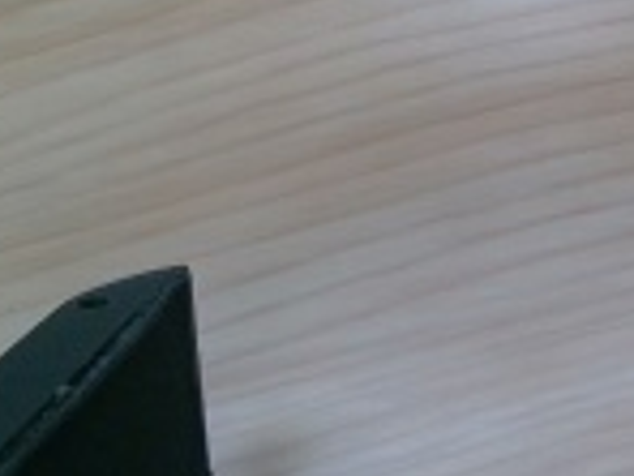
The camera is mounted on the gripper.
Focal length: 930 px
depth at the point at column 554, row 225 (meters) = 0.123
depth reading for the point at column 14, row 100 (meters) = 0.149
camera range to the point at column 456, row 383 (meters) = 0.114
